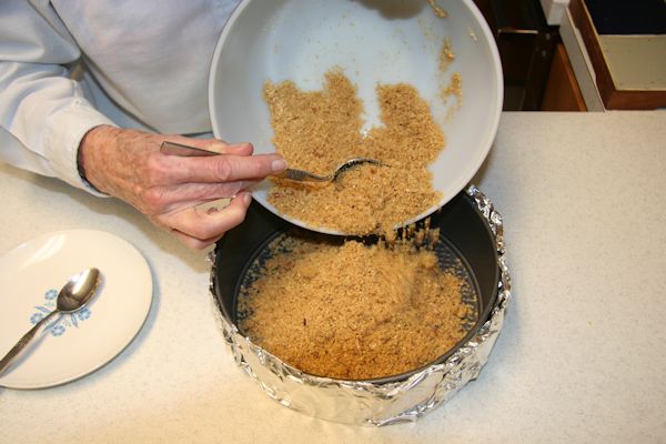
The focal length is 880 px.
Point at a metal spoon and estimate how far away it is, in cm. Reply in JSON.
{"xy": [284, 174], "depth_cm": 69.6}
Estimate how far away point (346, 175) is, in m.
0.739
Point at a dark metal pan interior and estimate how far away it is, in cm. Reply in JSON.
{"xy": [450, 252], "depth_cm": 79.1}
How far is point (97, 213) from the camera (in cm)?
83.9
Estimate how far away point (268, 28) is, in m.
0.751
